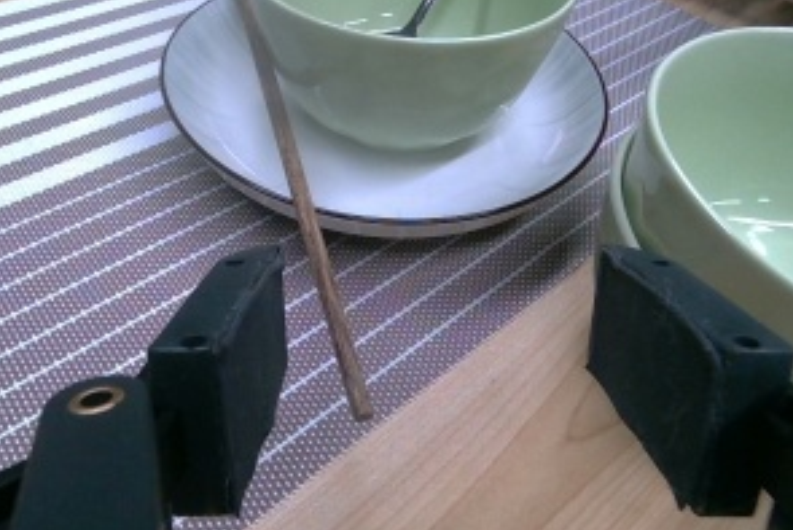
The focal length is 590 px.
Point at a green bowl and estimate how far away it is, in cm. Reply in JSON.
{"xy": [404, 92], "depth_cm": 19.0}
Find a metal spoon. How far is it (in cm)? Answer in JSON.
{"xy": [415, 20], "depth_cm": 24.8}
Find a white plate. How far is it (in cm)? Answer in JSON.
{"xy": [442, 192], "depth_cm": 22.7}
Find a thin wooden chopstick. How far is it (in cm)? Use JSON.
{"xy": [275, 108], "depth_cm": 20.4}
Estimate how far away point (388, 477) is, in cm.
16.3
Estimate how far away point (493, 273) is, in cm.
21.4
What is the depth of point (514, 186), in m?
0.225
